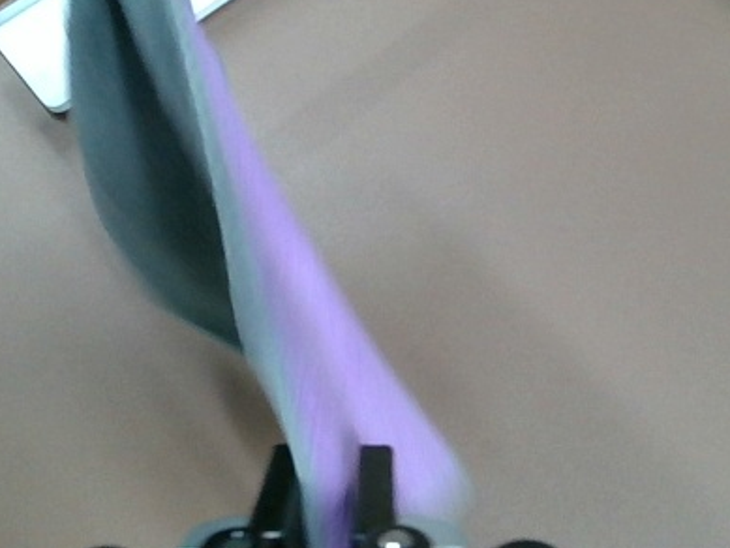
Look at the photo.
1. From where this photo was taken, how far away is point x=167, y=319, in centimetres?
47.1 cm
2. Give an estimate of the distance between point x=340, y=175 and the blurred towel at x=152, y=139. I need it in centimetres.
29.1 cm
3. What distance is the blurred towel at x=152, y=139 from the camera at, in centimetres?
21.4 cm
